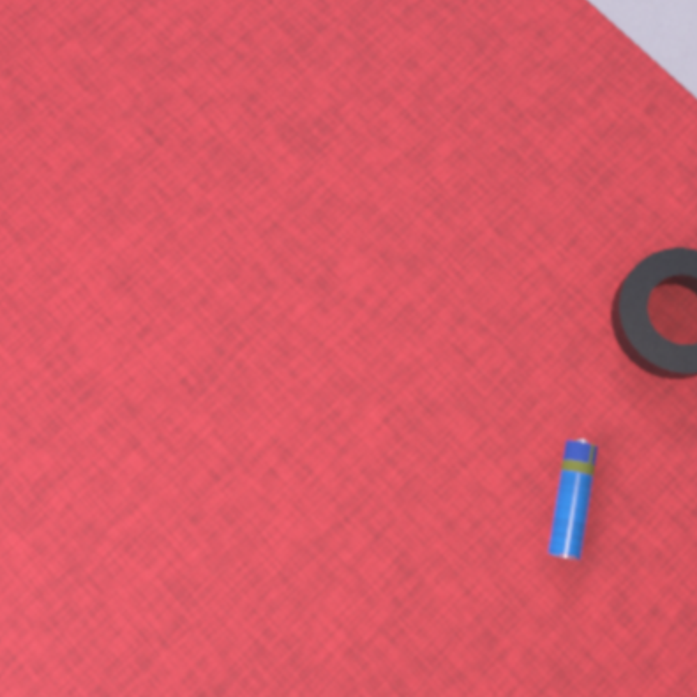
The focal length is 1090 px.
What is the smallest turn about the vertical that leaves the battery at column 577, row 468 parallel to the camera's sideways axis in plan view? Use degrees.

78°

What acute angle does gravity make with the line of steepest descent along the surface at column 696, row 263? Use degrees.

90°

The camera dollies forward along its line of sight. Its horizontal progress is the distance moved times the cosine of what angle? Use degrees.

80°

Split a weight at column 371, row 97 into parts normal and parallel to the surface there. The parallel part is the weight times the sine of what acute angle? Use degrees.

0°

